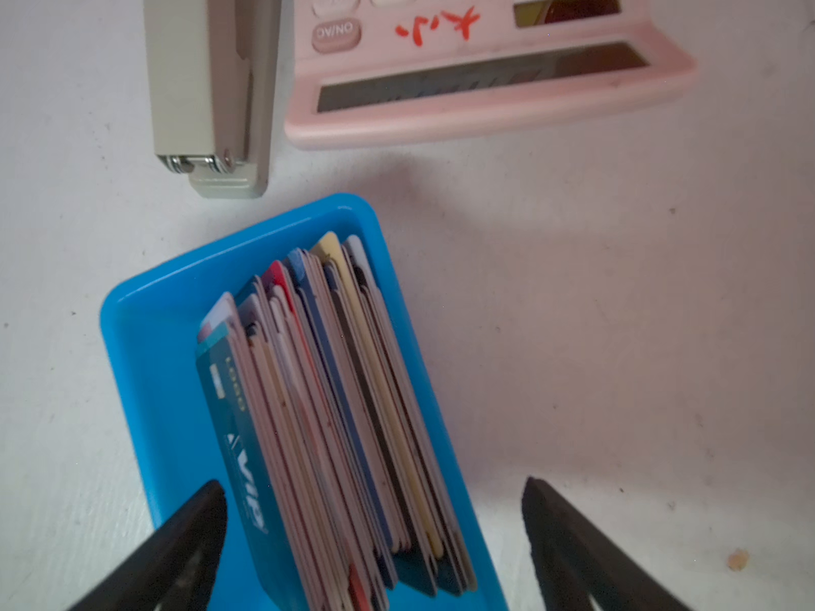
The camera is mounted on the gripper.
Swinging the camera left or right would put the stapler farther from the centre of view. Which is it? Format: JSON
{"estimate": "right"}
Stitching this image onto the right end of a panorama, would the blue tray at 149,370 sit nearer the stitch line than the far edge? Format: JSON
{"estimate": "yes"}
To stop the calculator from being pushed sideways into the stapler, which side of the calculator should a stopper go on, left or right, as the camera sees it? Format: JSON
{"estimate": "left"}
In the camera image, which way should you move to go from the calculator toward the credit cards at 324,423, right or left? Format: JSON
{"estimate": "left"}
